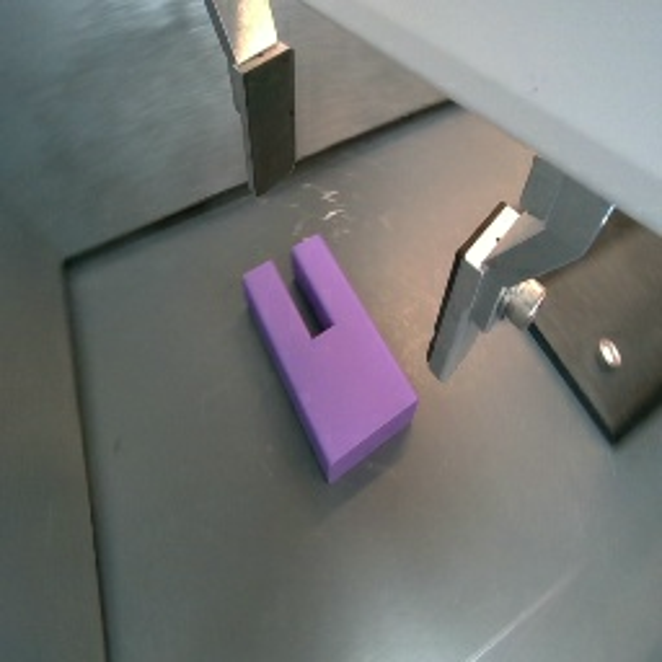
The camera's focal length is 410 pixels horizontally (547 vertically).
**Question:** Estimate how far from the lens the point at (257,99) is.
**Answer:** roughly 13.9cm

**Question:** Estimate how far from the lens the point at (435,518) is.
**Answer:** roughly 19.6cm

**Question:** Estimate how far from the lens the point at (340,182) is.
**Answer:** roughly 30.0cm

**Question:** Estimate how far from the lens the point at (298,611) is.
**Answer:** roughly 17.9cm

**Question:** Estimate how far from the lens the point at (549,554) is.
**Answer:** roughly 18.9cm

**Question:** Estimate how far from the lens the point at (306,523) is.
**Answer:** roughly 19.5cm

